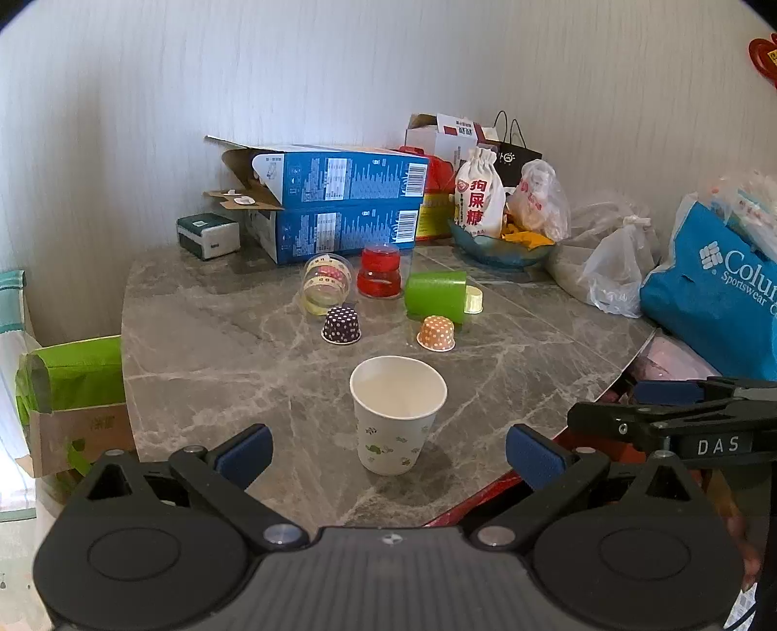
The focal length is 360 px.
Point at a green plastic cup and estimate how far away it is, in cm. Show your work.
Pixel: (436, 294)
Edges: (403, 294), (467, 299)
Apparent size = √((467 − 403)² + (299 − 294)²) = 64 px
Physical size ≈ 8.6 cm
Depth = focal length × physical size / apparent size = 360 × 8.6 / 64 = 48.4 cm
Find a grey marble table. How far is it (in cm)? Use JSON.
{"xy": [219, 340], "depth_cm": 41.8}
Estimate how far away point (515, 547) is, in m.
0.056
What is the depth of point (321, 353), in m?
0.419
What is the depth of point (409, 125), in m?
0.881
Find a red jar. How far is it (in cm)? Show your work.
Pixel: (380, 272)
Edges: (379, 244), (379, 298)
Apparent size = 298 − 244 = 54 px
Physical size ≈ 8.2 cm
Depth = focal length × physical size / apparent size = 360 × 8.2 / 54 = 54.7 cm
